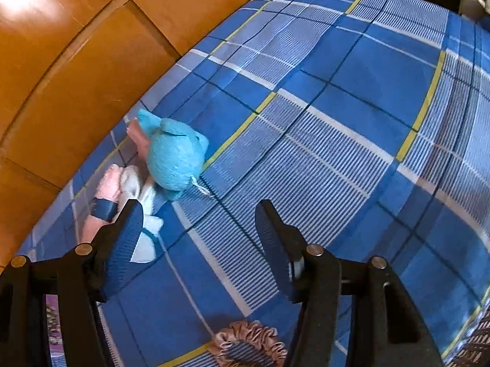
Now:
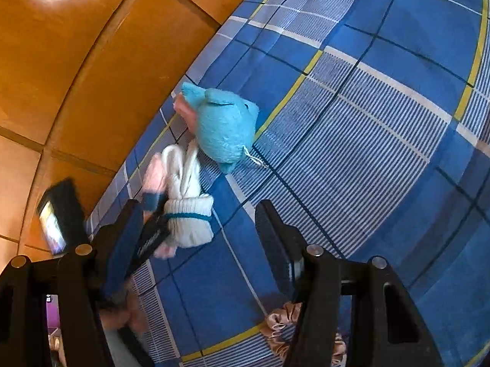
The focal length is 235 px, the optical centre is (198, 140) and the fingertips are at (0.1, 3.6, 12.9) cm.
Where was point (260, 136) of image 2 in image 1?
[208, 167]
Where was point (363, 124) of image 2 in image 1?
[308, 162]
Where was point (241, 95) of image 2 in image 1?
[193, 127]
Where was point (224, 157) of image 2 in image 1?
[173, 184]
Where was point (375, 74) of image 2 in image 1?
[323, 118]
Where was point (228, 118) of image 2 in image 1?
[180, 149]
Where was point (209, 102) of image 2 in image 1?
[164, 131]
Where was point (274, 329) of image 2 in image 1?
[222, 347]
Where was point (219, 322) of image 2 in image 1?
[165, 341]
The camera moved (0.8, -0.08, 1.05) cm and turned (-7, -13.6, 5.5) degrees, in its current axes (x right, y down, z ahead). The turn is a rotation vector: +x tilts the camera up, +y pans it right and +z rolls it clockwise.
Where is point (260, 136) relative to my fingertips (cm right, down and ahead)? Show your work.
In image 1: (208, 167)
Lens distortion: small
With the camera's turn undone = (208, 167) rotated by (7, 13.6, -5.5) degrees = (267, 135)
Parallax in x = 267 - 260 = 7 px, too small to triangulate
Depth ≈ 23.4 cm
Right of the camera = (x - centre x) * depth / focal length = (260 - 198) * 23.4 / 235 = 6.2 cm
Down from the camera = (y - centre y) * depth / focal length = (136 - 140) * 23.4 / 235 = -0.4 cm
Offset = (right, down, depth) - fingertips = (6.2, -0.4, 23.4) - (0.1, 3.6, 12.9) = (6.1, -4.0, 10.5) cm
Would closing now pinch that exact spot? no
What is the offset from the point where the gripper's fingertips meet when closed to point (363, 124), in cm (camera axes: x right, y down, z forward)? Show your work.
In image 1: (308, 162)
Lens distortion: too large to triangulate
Depth ≈ 15.5 cm
Right of the camera ≈ 13.3 cm
Down from the camera ≈ -1.3 cm
Offset = (right, down, depth) - fingertips = (13.3, -1.3, 15.5) - (0.1, 3.6, 12.9) = (13.2, -4.9, 2.6) cm
Would closing now pinch that exact spot? no
